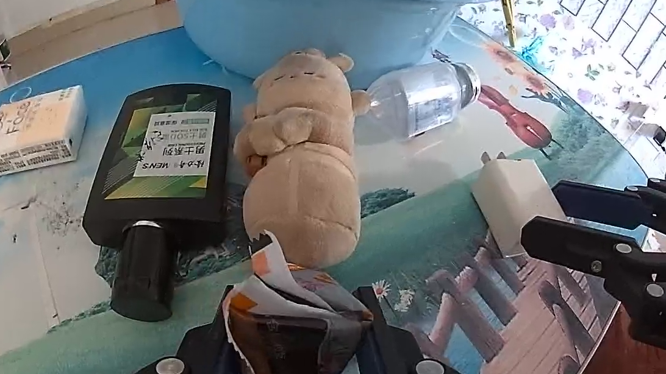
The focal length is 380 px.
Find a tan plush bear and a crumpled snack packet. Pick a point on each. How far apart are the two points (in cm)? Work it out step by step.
Tan plush bear: at (304, 164), depth ≈ 13.3 cm
Crumpled snack packet: at (292, 341), depth ≈ 9.5 cm
Offset across the image ≈ 5.0 cm
Depth offset = 13.3 − 9.5 = 3.8 cm
Straight-line distance = √(offset across the image² + depth offset²) = √(5.0² + 3.8²) = 6.3 cm
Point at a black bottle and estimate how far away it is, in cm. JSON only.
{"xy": [161, 170], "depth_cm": 15.2}
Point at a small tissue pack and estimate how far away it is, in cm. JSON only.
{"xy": [33, 131], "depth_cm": 16.3}
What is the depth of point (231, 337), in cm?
9.3
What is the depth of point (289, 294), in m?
0.099
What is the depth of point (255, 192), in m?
0.129
